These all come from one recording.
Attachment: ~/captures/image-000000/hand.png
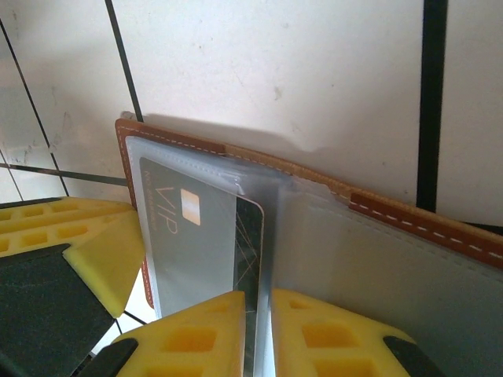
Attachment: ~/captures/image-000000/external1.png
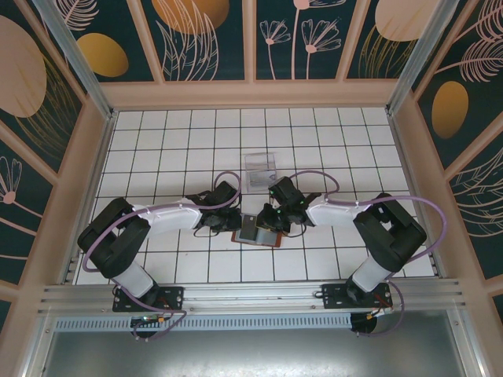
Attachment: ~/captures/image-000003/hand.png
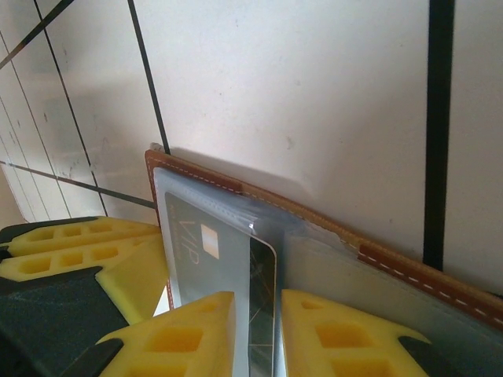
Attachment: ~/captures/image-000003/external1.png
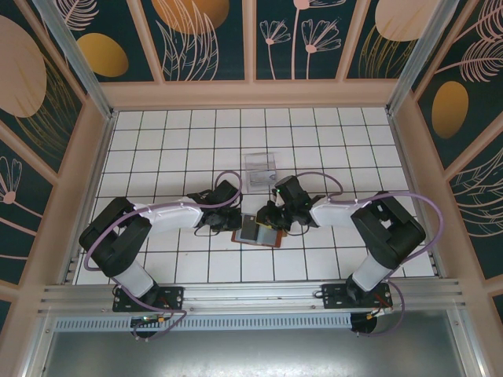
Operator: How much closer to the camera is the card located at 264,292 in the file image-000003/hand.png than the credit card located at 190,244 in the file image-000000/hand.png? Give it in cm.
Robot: 2.2
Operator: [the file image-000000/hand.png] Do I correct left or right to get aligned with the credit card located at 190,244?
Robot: left
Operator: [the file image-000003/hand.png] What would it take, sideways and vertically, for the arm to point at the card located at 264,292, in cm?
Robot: right by 0.2 / up by 0.3
